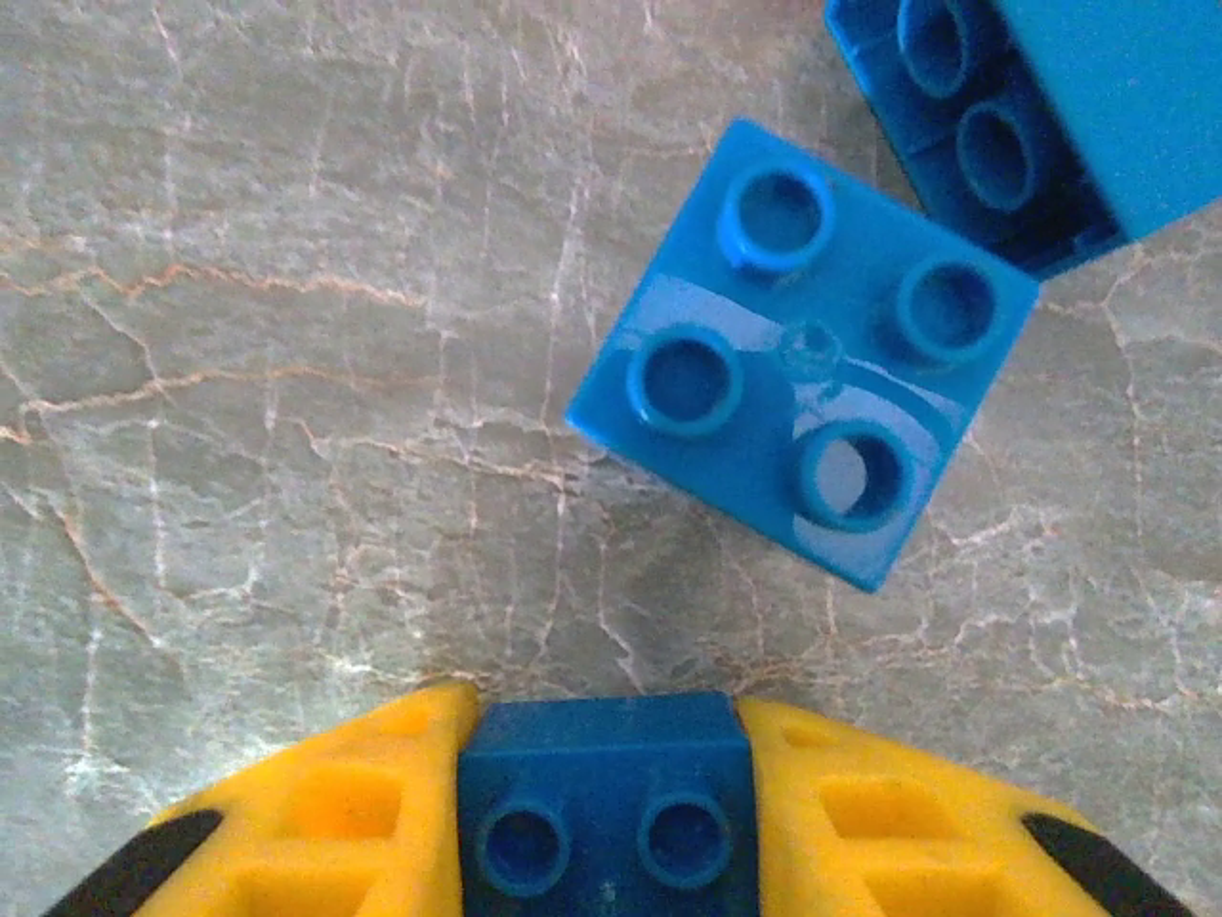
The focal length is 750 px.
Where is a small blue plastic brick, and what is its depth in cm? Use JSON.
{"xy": [799, 362], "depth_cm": 6.3}
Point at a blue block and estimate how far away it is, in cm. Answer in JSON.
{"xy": [600, 807], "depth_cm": 7.8}
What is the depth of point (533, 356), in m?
0.104
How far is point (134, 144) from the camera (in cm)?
10.5
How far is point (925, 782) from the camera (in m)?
0.069
